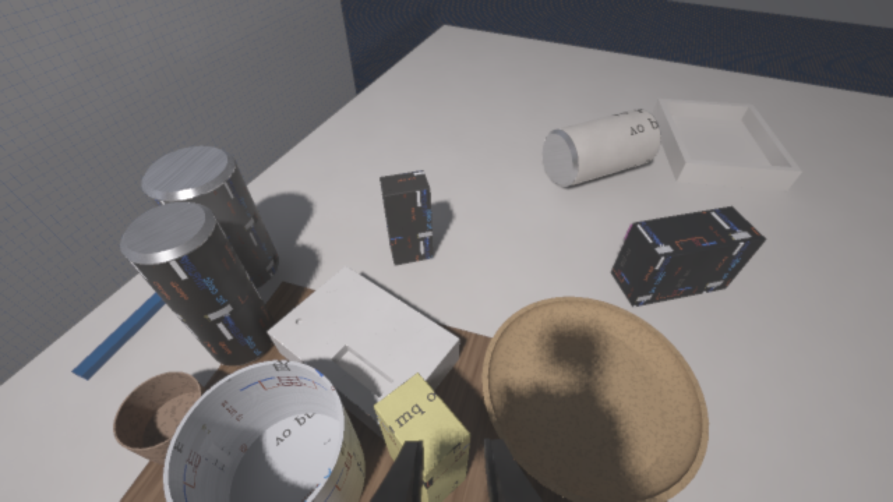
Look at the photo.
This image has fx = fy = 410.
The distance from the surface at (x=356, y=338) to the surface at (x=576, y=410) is 17.3 centimeters.
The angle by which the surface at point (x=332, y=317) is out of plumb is 90 deg.
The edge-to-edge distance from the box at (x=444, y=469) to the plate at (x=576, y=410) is 3.1 centimeters.
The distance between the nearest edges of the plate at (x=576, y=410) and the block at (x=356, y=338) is 2.1 centimeters.
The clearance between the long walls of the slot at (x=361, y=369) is 1.5 centimeters.
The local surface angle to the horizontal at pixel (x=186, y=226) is 0 deg.
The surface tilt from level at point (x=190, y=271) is 90 deg.
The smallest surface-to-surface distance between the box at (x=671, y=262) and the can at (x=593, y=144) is 11.2 centimeters.
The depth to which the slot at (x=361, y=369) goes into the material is 1.0 centimeters.
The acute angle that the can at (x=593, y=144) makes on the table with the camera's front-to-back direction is 67 deg.
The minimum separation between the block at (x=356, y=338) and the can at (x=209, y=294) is 0.8 centimeters.
